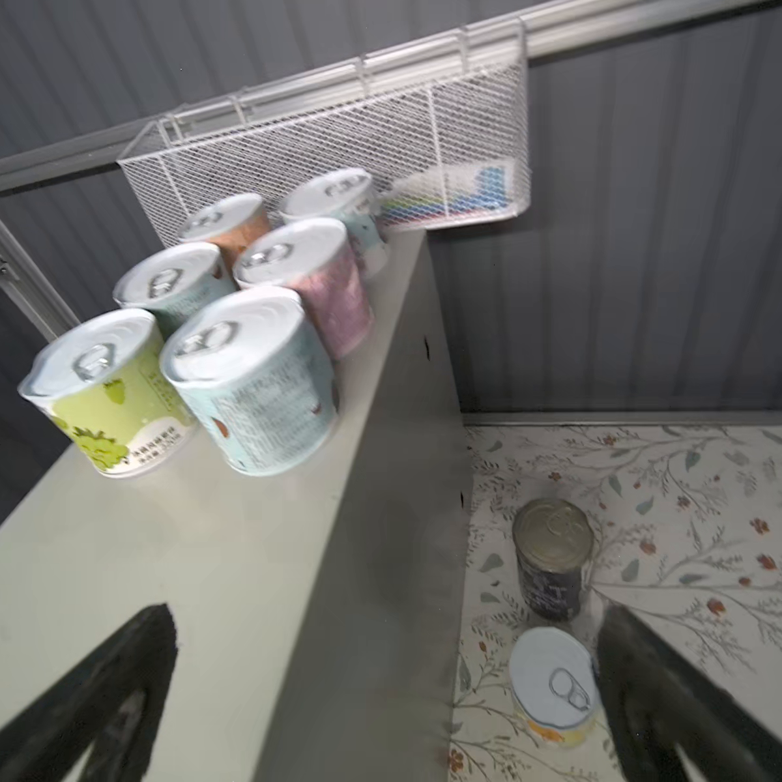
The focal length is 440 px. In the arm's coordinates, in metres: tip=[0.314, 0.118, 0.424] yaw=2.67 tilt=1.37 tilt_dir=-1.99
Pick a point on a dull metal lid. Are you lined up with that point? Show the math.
Dull metal lid: at (553, 563)
Where the gripper would land, going straight down: below the picture
Offset right in the picture: about 0.087 m
Offset up in the picture: about 0.173 m
Picture right, in the arm's axes = (cos(yaw), sin(yaw)) = (cos(2.67), sin(2.67)) = (-0.891, 0.454)
Picture up, in the arm's axes = (-sin(yaw), cos(yaw)) = (-0.454, -0.891)
Move = offset right * picture right + offset up * picture up = 0.087 * (-0.891, 0.454) + 0.173 * (-0.454, -0.891) = (-0.156, -0.115) m
Target = tip + move = (0.314, 0.118) + (-0.156, -0.115) = (0.158, 0.003) m
Distance to move = sqrt((-0.156)^2 + (-0.115)^2) = 0.194 m
Lined up (within 0.02 m)? 0.194 >= 0.02, so no
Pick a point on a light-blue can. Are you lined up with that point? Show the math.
Light-blue can: at (257, 393)
Where the gripper would land, going straight down: below the picture
Offset right in the picture: about -0.062 m
Offset up in the picture: about 0.112 m
Picture right, in the arm's axes = (cos(yaw), sin(yaw)) = (cos(2.67), sin(2.67)) = (-0.891, 0.454)
Picture up, in the arm's axes = (-sin(yaw), cos(yaw)) = (-0.454, -0.891)
Move = offset right * picture right + offset up * picture up = -0.062 * (-0.891, 0.454) + 0.112 * (-0.454, -0.891) = (0.004, -0.128) m
Target = tip + move = (0.314, 0.118) + (0.004, -0.128) = (0.318, -0.010) m
Distance to move = sqrt(0.004^2 + (-0.128)^2) = 0.128 m
Lined up (within 0.02 m)? 0.128 >= 0.02, so no
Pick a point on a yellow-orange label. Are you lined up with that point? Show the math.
Yellow-orange label: at (557, 734)
Where the gripper would land, going straight down: below the picture
Offset right in the picture: about 0.059 m
Offset up in the picture: about 0.069 m
Picture right, in the arm's axes = (cos(yaw), sin(yaw)) = (cos(2.67), sin(2.67)) = (-0.891, 0.454)
Picture up, in the arm's axes = (-sin(yaw), cos(yaw)) = (-0.454, -0.891)
Move = offset right * picture right + offset up * picture up = 0.059 * (-0.891, 0.454) + 0.069 * (-0.454, -0.891) = (-0.084, -0.035) m
Target = tip + move = (0.314, 0.118) + (-0.084, -0.035) = (0.230, 0.083) m
Distance to move = sqrt((-0.084)^2 + (-0.035)^2) = 0.091 m
Lined up (within 0.02 m)? 0.091 >= 0.02, so no
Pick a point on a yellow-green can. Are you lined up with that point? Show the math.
Yellow-green can: at (107, 400)
Where the gripper would land, going straight down: below the picture
Offset right in the picture: about -0.150 m
Offset up in the picture: about 0.132 m
Picture right, in the arm's axes = (cos(yaw), sin(yaw)) = (cos(2.67), sin(2.67)) = (-0.891, 0.454)
Picture up, in the arm's axes = (-sin(yaw), cos(yaw)) = (-0.454, -0.891)
Move = offset right * picture right + offset up * picture up = -0.150 * (-0.891, 0.454) + 0.132 * (-0.454, -0.891) = (0.074, -0.186) m
Target = tip + move = (0.314, 0.118) + (0.074, -0.186) = (0.388, -0.068) m
Distance to move = sqrt(0.074^2 + (-0.186)^2) = 0.200 m
Lined up (within 0.02 m)? 0.200 >= 0.02, so no
